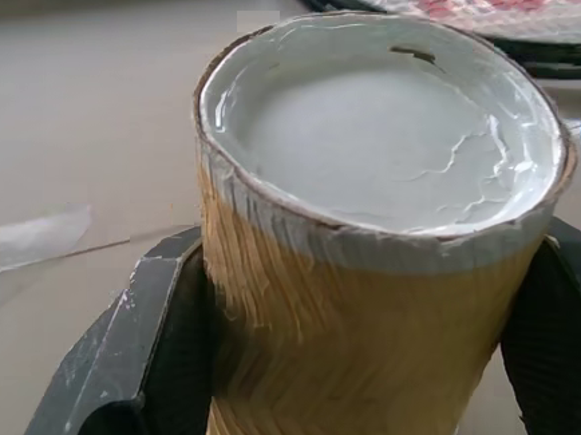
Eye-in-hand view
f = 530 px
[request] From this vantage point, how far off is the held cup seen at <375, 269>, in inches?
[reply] I'd say 2.4 in.
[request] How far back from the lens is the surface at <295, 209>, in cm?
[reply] Looks like 6.1 cm.
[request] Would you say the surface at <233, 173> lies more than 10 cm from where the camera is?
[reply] no
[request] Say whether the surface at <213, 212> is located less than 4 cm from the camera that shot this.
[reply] no
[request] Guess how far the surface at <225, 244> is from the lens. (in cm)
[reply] It's 7.0 cm away.
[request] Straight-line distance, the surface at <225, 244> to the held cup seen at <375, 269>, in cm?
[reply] Roughly 2.1 cm in a straight line.
